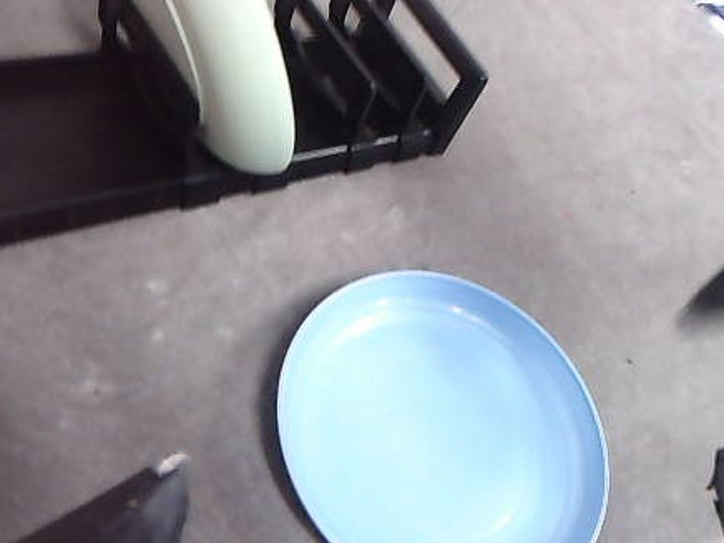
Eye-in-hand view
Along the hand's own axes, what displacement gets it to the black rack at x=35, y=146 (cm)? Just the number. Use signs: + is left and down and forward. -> 23.1, 0.0, 31.4
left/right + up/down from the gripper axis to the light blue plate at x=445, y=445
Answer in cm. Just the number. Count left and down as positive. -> 0.5, 16.1
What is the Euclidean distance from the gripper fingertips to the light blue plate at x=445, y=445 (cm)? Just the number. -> 31.2
